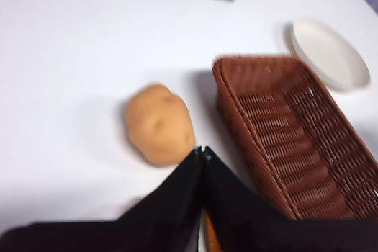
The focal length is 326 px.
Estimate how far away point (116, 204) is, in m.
0.31
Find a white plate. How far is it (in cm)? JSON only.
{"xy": [329, 52], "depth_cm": 72.2}
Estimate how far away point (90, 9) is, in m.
0.46
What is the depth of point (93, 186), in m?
0.31
